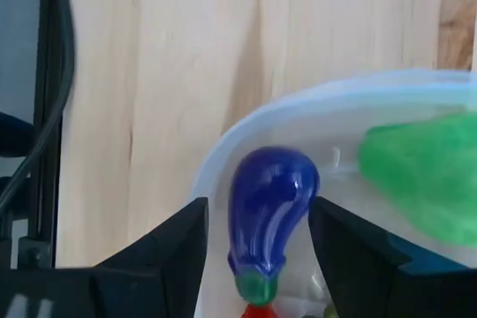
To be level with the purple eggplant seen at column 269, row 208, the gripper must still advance 10 mm.
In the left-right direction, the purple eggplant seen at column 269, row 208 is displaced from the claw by 4 mm right.
